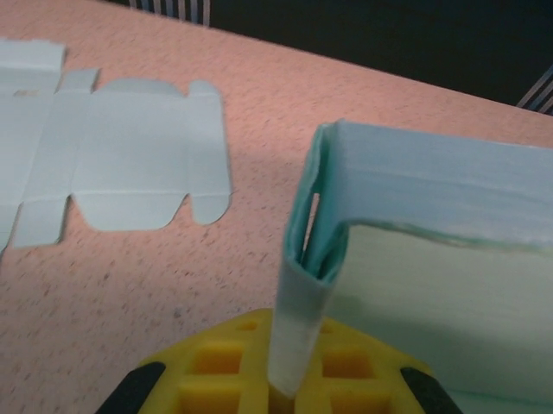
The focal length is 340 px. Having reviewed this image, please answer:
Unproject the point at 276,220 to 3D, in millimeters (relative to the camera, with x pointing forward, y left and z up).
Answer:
(322, 0, -13)

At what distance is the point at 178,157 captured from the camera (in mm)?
343

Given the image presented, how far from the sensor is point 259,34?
501mm

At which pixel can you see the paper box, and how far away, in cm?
(415, 224), 5.3 cm

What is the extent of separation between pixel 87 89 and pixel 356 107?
12.92 inches

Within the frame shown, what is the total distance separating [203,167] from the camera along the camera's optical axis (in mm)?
340

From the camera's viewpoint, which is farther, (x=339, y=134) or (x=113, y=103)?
(x=113, y=103)

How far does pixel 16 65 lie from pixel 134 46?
13.6 centimetres

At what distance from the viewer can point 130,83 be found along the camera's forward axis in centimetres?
39.7

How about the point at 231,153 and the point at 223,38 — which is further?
the point at 223,38

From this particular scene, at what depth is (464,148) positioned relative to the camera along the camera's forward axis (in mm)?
70

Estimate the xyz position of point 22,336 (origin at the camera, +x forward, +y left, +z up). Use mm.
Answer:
(230, 175, -90)

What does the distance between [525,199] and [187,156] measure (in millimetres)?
320

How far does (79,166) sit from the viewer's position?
317 mm

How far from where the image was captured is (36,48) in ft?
1.306

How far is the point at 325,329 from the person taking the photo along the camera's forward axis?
7.8 centimetres

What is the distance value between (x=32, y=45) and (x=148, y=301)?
1.174ft
